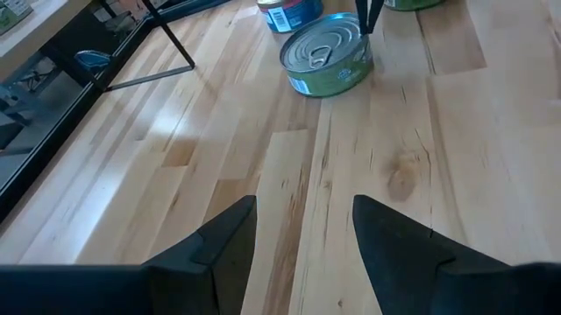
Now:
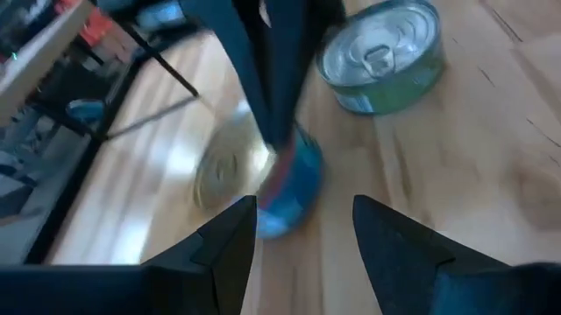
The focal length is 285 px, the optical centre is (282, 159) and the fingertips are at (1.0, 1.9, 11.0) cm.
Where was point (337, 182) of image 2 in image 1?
[277, 148]
